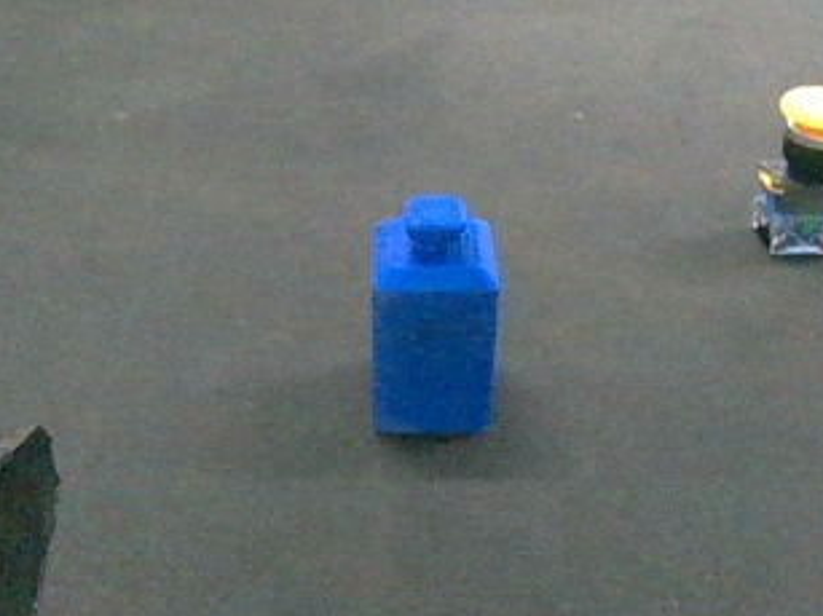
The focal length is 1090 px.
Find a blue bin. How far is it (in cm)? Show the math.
Pixel: (438, 266)
Edges: (436, 194), (436, 435)
Apparent size = 435 - 194 = 241 px
Real size: about 9.4 cm
Depth = focal length * real size / apparent size = 1090 * 9.4 / 241 = 42.5 cm
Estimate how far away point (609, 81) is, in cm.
72.3
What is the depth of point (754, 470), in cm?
40.6
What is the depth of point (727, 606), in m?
0.354
